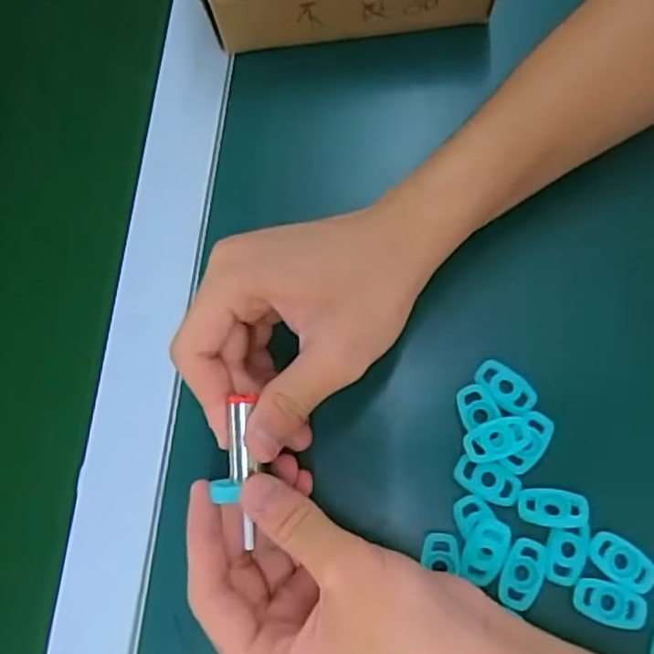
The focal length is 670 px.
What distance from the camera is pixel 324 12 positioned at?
368 millimetres

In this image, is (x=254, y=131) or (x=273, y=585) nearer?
(x=273, y=585)

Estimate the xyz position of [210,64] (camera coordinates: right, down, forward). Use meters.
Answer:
(-0.069, -0.156, 0.399)

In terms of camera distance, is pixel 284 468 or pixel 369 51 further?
pixel 369 51

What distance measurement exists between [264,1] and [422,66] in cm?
11.4

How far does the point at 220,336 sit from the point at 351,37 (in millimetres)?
219

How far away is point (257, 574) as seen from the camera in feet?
0.970

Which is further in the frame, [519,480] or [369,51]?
[369,51]

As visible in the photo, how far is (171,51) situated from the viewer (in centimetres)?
38.7

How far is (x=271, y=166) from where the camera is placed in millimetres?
470

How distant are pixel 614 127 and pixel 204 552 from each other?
275mm

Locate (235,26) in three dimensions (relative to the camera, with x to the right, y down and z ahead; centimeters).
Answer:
(-5.0, -16.5, 37.0)

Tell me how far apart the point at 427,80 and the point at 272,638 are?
0.335 meters

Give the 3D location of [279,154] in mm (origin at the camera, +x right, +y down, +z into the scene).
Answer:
(-33, -118, 463)

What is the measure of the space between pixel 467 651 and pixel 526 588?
8.3 cm

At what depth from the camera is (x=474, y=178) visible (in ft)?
0.974

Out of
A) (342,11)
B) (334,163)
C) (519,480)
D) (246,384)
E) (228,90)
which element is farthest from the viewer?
(334,163)

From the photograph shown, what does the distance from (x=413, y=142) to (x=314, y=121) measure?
7.2 centimetres

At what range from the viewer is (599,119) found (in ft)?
1.062

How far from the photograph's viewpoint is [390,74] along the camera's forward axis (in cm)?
42.2

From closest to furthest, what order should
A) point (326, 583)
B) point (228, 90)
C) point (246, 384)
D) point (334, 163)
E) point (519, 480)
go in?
1. point (326, 583)
2. point (246, 384)
3. point (519, 480)
4. point (228, 90)
5. point (334, 163)

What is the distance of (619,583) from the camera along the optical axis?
0.314 metres

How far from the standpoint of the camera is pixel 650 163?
0.373m
